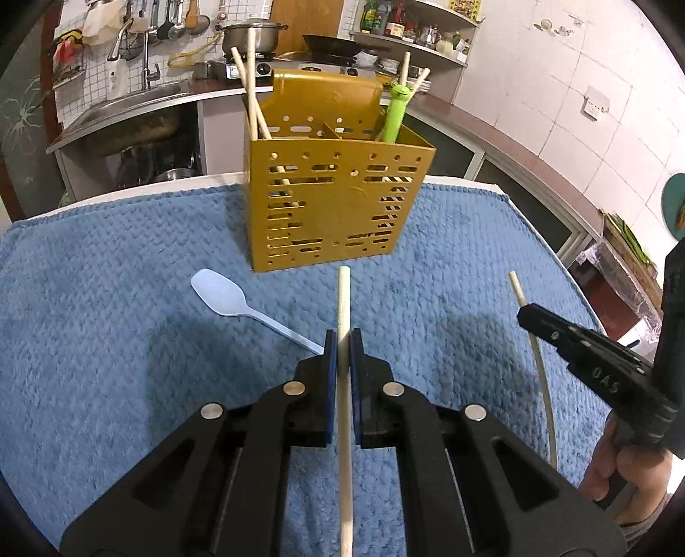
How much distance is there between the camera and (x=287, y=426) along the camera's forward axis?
61mm

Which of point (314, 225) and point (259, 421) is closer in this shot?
point (259, 421)

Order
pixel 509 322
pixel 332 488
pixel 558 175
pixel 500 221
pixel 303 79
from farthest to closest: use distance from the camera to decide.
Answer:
pixel 558 175, pixel 500 221, pixel 509 322, pixel 303 79, pixel 332 488

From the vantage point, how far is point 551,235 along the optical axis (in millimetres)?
741

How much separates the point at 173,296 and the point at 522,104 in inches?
66.76

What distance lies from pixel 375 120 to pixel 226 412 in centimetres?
26.8

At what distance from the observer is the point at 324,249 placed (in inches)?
9.69

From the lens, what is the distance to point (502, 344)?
0.783ft

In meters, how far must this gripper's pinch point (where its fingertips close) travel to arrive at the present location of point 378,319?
0.105

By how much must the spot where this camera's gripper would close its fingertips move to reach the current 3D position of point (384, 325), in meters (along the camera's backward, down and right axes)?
(-0.097, 0.011, 0.037)

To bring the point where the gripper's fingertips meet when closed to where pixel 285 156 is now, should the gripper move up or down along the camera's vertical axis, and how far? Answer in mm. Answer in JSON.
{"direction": "up", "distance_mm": 111}

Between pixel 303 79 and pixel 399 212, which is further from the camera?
pixel 399 212

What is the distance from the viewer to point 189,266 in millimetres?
223

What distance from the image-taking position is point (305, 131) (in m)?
0.220

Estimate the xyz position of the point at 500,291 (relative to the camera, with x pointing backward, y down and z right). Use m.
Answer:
(-0.291, 0.023, 0.200)

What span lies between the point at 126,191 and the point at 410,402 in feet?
1.408

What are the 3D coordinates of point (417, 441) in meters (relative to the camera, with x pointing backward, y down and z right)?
(-0.051, 0.039, 0.018)

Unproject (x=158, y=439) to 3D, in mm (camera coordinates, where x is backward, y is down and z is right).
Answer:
(-123, 116, -128)

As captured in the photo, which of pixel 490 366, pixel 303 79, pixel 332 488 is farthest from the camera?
pixel 490 366

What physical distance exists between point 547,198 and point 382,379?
3.227ft

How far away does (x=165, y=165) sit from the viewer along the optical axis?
104.8cm

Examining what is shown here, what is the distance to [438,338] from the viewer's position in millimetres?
229

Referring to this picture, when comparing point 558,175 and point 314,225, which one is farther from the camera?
point 558,175

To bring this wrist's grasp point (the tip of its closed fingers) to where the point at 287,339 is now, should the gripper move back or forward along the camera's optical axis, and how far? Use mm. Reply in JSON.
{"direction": "forward", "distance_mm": 70}

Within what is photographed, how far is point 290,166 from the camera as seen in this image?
0.168m

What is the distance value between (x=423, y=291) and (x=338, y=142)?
0.557 ft

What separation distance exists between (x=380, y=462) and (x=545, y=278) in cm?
37.9
